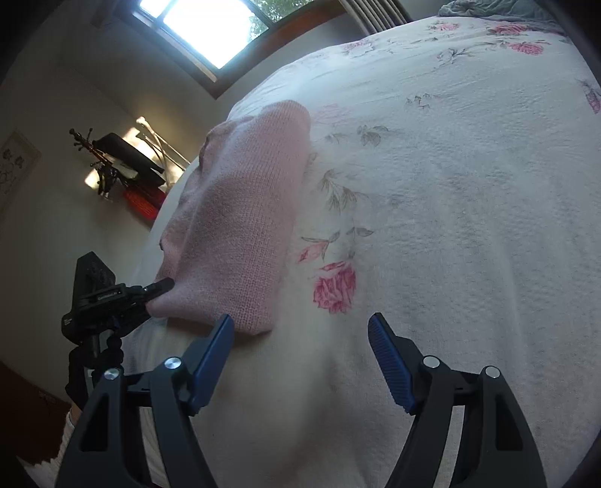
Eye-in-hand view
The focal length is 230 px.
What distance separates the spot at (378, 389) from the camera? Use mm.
Estimated at 120 mm.

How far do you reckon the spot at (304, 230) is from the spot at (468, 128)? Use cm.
Best guess: 19.7 cm.

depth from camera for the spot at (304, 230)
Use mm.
The depth is 209 mm.

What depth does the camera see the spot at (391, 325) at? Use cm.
13.4 cm from the camera.

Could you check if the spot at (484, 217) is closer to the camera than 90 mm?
no

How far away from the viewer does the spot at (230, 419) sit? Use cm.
The camera is 14.9 cm from the spot at (230, 419).

